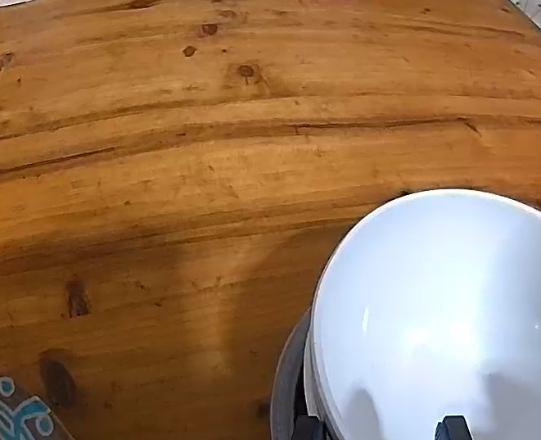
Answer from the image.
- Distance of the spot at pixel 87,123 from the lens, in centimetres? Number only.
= 28.5
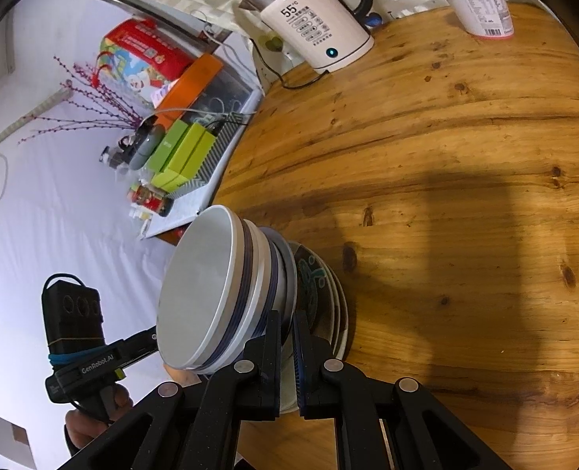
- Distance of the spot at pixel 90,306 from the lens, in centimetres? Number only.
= 19.2
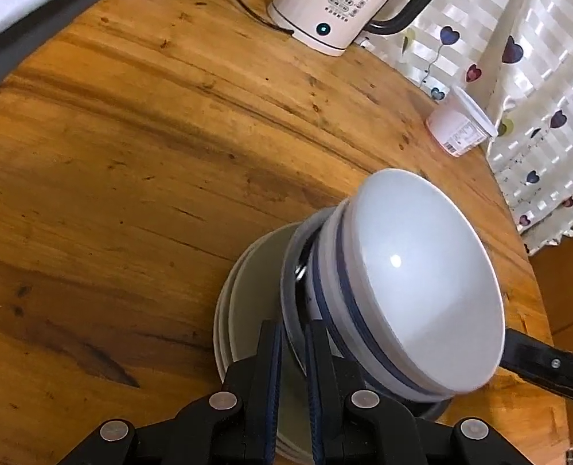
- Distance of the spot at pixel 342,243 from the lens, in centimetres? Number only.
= 12.7
